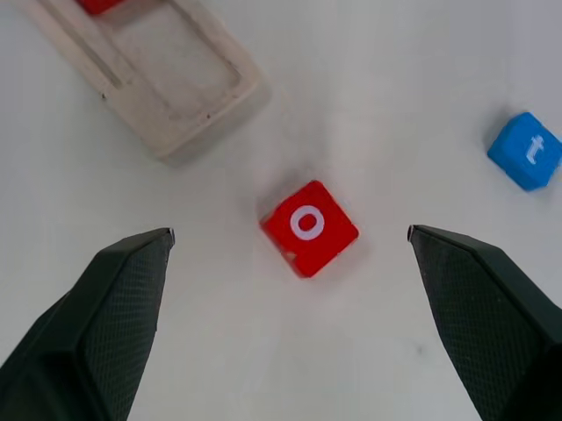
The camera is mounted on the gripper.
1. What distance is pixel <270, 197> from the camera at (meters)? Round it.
About 0.16 m
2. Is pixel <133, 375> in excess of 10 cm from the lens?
No
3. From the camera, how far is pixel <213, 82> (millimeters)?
About 164 mm
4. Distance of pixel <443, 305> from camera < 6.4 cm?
No
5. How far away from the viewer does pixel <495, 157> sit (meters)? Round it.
About 0.18 m
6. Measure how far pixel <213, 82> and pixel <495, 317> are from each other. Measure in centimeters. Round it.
About 15 cm
